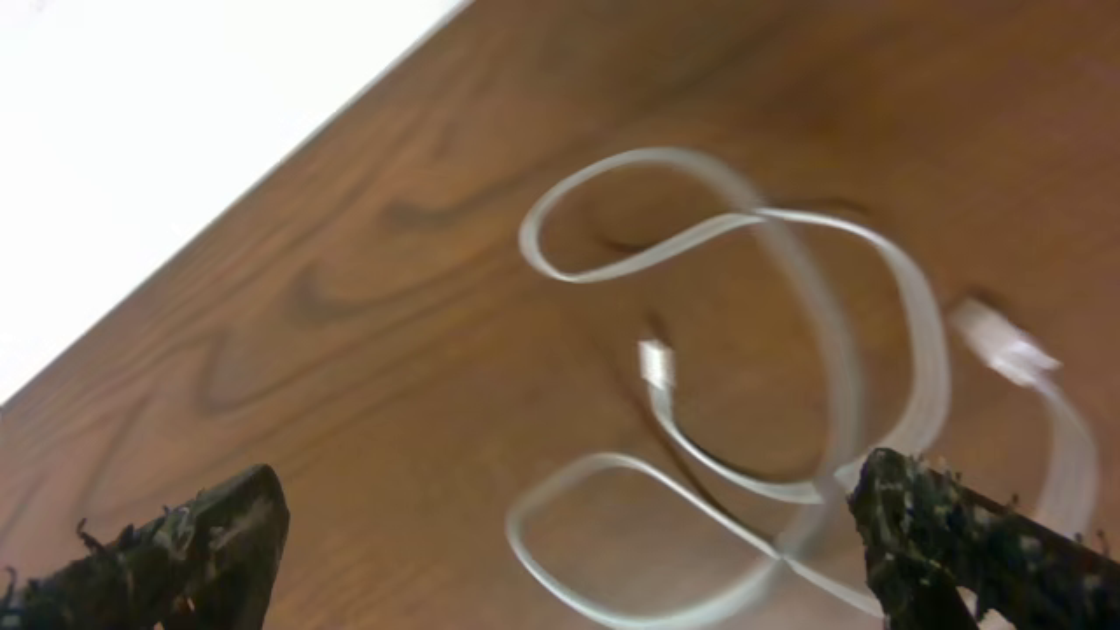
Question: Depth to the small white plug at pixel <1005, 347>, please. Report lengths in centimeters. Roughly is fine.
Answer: approximately 20 cm

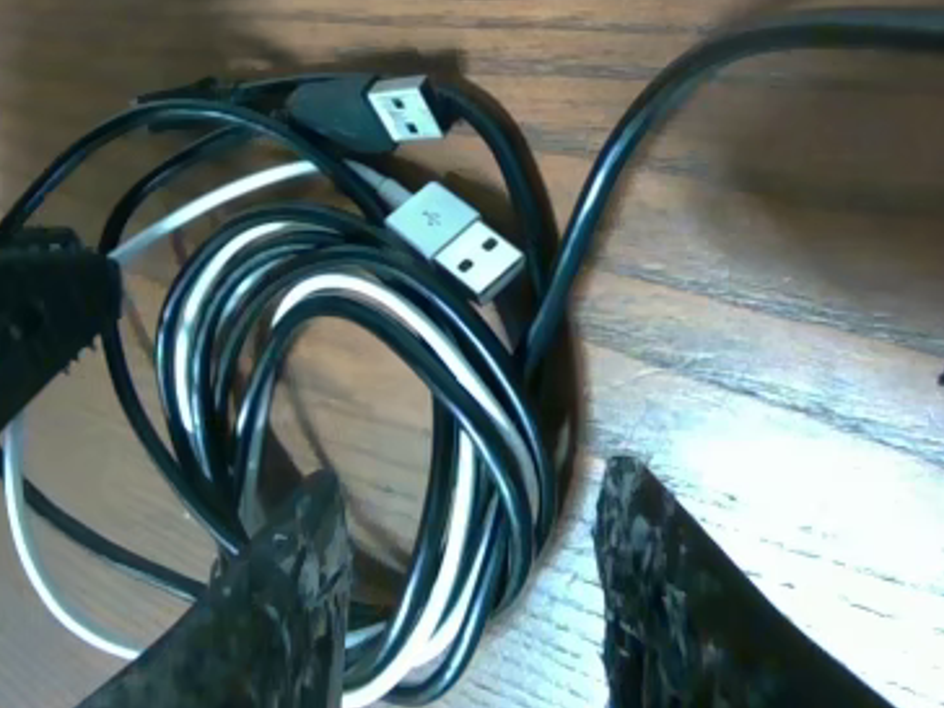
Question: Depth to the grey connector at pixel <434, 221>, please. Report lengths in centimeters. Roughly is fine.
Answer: approximately 16 cm

